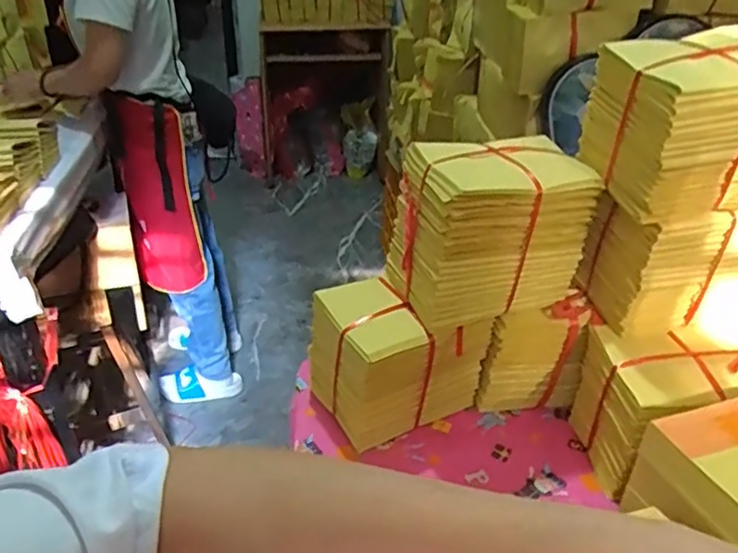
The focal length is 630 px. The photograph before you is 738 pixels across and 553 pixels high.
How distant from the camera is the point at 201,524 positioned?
0.839 ft

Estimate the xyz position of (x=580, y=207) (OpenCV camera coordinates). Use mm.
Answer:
(204, -67, 620)

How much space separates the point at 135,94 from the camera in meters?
1.461

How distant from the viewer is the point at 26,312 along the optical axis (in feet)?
3.254

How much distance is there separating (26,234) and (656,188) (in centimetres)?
92.8

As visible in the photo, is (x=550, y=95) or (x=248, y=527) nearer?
(x=248, y=527)

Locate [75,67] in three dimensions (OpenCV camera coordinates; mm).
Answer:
(-631, -451, 1319)

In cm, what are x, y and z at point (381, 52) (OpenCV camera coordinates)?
(4.7, -90.7, 254.4)

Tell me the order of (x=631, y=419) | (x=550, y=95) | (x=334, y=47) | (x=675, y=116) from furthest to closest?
(x=334, y=47) > (x=550, y=95) > (x=631, y=419) > (x=675, y=116)

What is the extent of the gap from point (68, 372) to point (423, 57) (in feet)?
4.721

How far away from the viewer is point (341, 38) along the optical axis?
2565 mm

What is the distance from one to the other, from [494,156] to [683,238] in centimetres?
18.9

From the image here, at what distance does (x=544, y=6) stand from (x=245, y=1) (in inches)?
67.82

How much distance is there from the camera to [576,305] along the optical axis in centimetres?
68.2

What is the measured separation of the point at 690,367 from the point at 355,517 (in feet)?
1.591

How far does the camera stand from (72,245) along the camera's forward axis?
1.359 meters

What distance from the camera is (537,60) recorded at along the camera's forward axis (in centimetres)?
127.7

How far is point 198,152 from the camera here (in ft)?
4.928

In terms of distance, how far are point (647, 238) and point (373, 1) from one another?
2233 mm

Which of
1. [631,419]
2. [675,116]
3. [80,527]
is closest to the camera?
[80,527]

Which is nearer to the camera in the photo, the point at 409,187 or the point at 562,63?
the point at 409,187

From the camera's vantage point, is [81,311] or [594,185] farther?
[81,311]

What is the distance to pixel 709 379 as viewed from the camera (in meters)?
0.608
